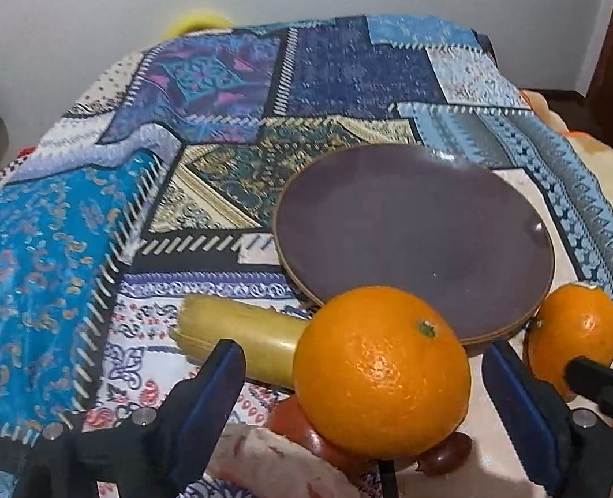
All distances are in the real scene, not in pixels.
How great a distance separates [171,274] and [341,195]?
0.13m

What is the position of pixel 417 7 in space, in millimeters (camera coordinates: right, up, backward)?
(399, 970, -1129)

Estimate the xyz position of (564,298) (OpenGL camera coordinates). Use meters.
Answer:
(0.133, -0.026, -0.148)

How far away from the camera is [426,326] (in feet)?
0.37

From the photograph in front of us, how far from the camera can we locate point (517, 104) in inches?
15.12

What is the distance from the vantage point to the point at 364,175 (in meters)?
0.28

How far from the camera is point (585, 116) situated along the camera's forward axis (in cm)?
150.5

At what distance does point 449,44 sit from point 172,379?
1.826 feet

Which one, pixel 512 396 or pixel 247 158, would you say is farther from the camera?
pixel 247 158

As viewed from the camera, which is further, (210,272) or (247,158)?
(247,158)

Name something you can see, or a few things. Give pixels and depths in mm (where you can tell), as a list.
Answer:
- quilted bed (46, 247)
- large orange (384, 373): 101 mm
- empty purple plate (415, 230): 244 mm

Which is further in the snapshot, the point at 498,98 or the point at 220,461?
the point at 498,98

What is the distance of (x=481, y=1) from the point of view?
1.12 m

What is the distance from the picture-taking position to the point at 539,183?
270 mm

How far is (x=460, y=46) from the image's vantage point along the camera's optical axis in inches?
17.65

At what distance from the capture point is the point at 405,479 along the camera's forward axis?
0.14 m

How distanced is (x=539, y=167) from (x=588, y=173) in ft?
0.20

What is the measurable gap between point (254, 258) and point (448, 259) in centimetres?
12.9
